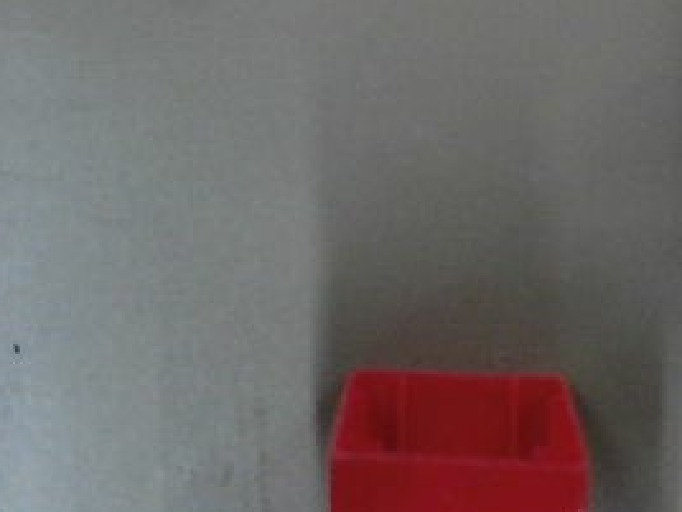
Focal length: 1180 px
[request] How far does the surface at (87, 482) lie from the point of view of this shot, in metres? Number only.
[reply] 0.181
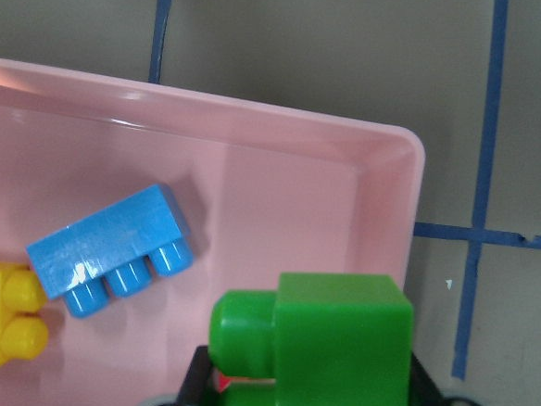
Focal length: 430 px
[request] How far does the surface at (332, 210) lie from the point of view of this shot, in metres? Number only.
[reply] 0.307
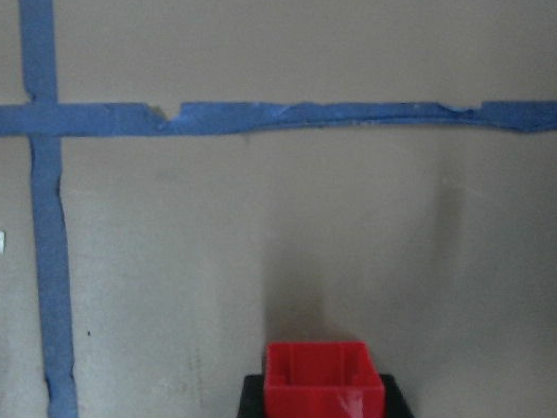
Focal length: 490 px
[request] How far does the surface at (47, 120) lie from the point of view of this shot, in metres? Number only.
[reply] 0.150
